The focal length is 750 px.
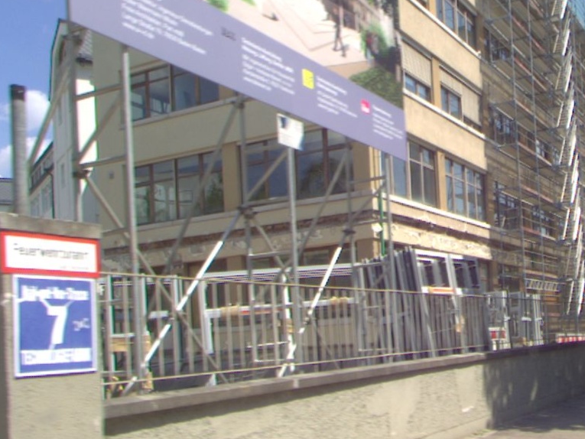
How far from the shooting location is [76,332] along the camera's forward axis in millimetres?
4248

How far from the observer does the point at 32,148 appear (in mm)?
4373

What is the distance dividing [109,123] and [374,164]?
839 inches

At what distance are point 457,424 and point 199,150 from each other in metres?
23.8

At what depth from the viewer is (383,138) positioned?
8.96m

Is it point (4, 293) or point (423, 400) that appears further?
point (423, 400)

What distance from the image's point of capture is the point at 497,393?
963 cm

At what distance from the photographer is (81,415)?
13.9ft

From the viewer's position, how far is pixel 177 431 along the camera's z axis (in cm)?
490

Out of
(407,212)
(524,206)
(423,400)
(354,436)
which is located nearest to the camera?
(354,436)

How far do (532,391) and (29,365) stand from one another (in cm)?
866

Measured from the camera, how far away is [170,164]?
33.1 m

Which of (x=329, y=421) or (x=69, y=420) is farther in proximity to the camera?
(x=329, y=421)

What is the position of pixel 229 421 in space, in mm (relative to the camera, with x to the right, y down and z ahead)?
(-438, 1363, 5331)

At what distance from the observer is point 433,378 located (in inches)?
318

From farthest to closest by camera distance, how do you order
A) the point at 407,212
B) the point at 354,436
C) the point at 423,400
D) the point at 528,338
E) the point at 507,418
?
the point at 407,212 > the point at 528,338 > the point at 507,418 > the point at 423,400 > the point at 354,436

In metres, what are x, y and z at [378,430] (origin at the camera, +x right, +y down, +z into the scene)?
(0.81, 1.93, 6.99)

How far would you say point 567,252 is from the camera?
4495 cm

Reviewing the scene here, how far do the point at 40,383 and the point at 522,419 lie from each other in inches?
318

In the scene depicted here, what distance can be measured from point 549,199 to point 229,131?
4020cm

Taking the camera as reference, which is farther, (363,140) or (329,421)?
(363,140)

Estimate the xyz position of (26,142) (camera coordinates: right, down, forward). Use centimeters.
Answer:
(-140, -38, 442)

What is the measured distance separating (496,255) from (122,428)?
109 feet
